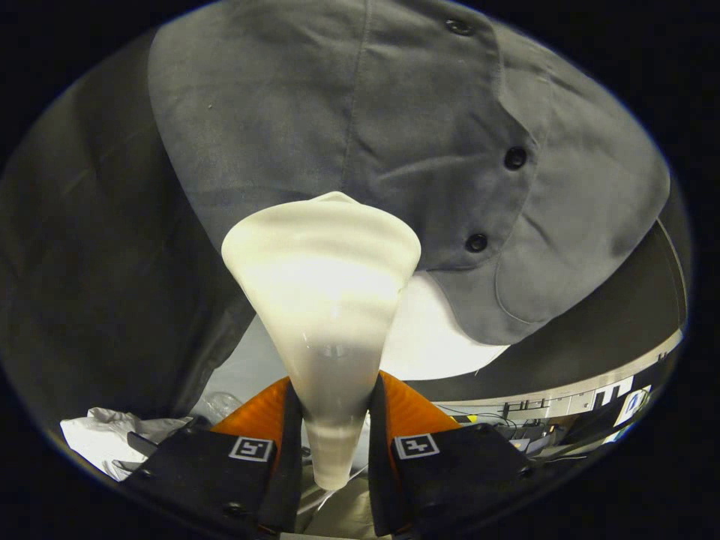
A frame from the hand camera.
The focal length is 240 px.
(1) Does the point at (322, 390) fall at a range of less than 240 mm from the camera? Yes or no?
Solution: Yes
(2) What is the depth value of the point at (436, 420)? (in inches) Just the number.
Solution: 3.3
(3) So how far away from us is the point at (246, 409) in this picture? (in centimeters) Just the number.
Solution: 8.9
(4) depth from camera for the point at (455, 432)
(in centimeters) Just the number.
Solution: 6.6
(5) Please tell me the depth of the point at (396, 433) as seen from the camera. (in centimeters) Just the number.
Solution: 7.7
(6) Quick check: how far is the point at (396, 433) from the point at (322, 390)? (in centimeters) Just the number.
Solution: 4.7
